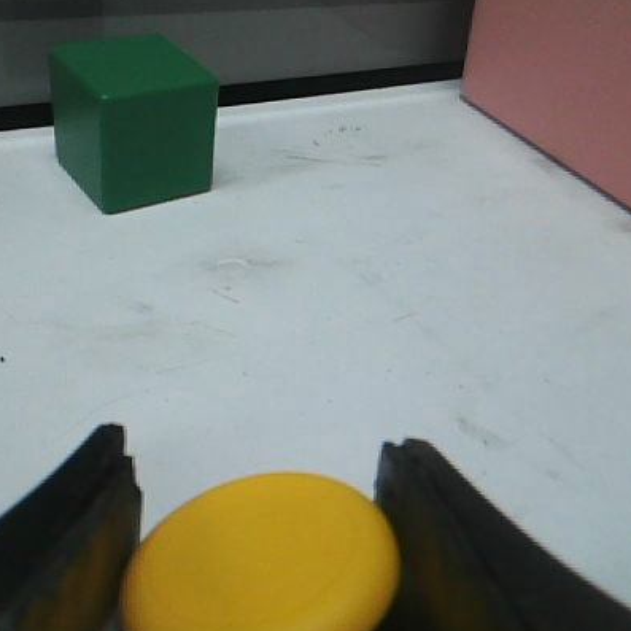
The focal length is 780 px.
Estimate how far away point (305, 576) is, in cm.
9.8
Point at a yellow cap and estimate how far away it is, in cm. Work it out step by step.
Location: (258, 585)
Edges: (122, 620), (397, 551)
Size in the image = sqrt((397 - 122)**2 + (620 - 551)**2) = 284 px
Physical size ~ 3.6 cm
Depth = focal length * physical size / size in the image = 780 * 3.6 / 284 = 9.9 cm
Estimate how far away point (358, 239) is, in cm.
31.1
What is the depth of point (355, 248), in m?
0.306
